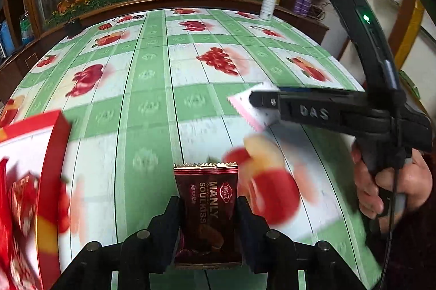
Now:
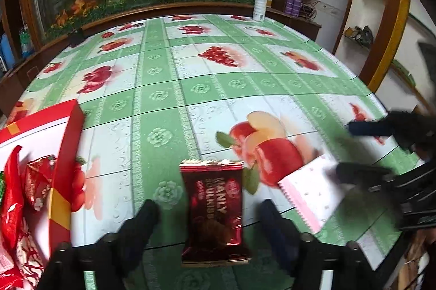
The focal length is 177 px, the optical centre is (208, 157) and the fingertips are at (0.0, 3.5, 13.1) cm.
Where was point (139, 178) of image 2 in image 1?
[122, 206]
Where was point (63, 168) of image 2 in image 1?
[47, 187]
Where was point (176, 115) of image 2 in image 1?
[166, 133]
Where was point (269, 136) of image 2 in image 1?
[266, 166]
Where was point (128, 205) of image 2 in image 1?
[112, 232]
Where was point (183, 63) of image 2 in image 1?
[179, 67]
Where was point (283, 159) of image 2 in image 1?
[278, 195]
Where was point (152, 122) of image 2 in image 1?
[139, 140]
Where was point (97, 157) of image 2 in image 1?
[82, 178]
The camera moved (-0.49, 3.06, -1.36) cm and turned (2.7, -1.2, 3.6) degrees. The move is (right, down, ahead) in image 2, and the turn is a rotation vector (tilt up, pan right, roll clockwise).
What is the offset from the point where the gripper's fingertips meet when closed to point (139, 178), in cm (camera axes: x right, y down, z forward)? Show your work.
Same point in image 1: (122, 206)
Lens distortion: too large to triangulate
Depth by eye: about 13.3 cm
Right of the camera: about -5.5 cm
Down from the camera: about 1.7 cm
From the fingertips = (right, down, depth) - fingertips = (-5.5, 1.7, 13.3) - (0.0, 3.5, 13.1) = (-5.5, -1.8, 0.2) cm
Would closing now pinch that exact spot? no
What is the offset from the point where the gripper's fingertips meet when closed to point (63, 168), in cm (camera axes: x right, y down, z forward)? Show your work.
Same point in image 1: (47, 187)
Lens distortion: too large to triangulate
Depth by eye: about 11.2 cm
Right of the camera: about -12.3 cm
Down from the camera: about 0.9 cm
From the fingertips = (right, down, depth) - fingertips = (-12.3, 0.9, 11.2) - (0.0, 3.5, 13.1) = (-12.3, -2.6, -1.9) cm
Would closing now pinch that exact spot? no
